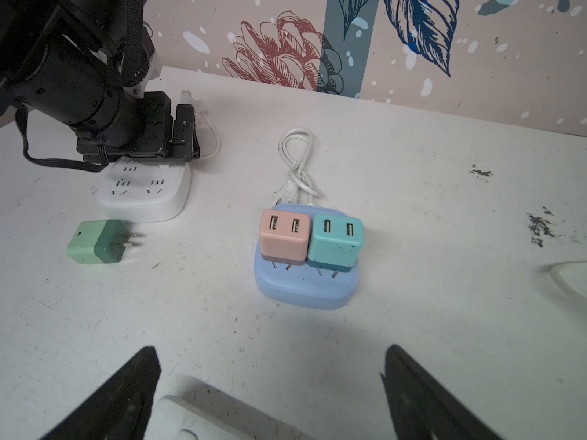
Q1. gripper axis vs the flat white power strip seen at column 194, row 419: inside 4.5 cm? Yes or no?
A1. No

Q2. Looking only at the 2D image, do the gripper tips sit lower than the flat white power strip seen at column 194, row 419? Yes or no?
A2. No

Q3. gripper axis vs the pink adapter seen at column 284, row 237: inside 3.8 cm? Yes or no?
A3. Yes

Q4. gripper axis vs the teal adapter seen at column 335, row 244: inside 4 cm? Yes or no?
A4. No

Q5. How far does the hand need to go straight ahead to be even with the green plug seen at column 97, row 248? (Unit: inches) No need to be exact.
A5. 6 in

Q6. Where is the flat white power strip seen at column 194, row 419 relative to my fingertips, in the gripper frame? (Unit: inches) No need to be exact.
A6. 2 in to the left, 4 in down, 1 in forward

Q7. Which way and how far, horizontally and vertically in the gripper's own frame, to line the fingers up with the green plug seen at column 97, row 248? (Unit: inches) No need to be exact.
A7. 7 in to the left, 2 in down

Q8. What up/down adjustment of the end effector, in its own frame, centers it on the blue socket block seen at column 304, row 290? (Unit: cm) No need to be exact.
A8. 6 cm down

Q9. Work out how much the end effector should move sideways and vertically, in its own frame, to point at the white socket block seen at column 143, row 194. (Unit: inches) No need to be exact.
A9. 6 in to the left, 1 in down

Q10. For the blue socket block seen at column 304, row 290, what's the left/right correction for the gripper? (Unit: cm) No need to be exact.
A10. 3 cm to the right

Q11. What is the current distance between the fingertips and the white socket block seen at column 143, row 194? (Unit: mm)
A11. 257 mm

